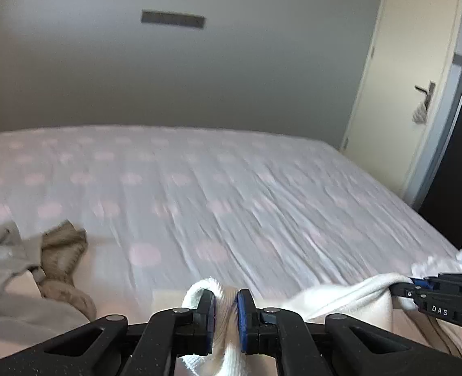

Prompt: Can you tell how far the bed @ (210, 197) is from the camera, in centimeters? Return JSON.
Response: {"value_cm": 87}

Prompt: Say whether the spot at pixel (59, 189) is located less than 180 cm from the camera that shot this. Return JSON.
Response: {"value": true}

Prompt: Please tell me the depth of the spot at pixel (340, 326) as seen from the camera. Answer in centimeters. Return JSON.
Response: {"value_cm": 9}

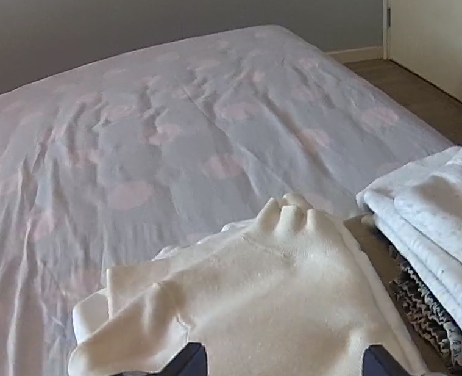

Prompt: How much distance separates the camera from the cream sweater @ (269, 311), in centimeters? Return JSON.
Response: {"value_cm": 33}

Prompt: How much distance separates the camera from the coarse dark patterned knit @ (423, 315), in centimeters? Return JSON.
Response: {"value_cm": 33}

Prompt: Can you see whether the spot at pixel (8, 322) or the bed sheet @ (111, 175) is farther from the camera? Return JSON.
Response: {"value": "bed sheet @ (111, 175)"}

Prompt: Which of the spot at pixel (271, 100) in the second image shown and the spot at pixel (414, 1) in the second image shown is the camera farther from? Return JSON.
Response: {"value": "spot at pixel (414, 1) in the second image shown"}

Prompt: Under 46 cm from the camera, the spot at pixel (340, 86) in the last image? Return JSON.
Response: {"value": false}

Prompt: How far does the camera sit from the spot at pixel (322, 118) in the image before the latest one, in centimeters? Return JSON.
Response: {"value_cm": 251}

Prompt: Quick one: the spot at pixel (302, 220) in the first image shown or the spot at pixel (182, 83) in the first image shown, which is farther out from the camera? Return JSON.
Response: {"value": "spot at pixel (182, 83) in the first image shown"}

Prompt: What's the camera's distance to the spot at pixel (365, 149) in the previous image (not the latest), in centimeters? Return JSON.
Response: {"value_cm": 249}

